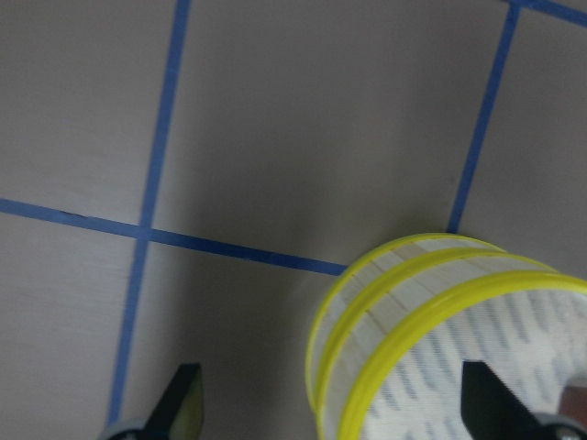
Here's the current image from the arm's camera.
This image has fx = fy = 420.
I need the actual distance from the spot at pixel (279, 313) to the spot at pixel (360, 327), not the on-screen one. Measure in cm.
10.0

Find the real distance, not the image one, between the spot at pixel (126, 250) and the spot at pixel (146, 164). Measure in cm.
6.8

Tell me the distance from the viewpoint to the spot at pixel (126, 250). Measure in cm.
32.6

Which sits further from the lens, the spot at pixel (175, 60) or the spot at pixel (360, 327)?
spot at pixel (175, 60)

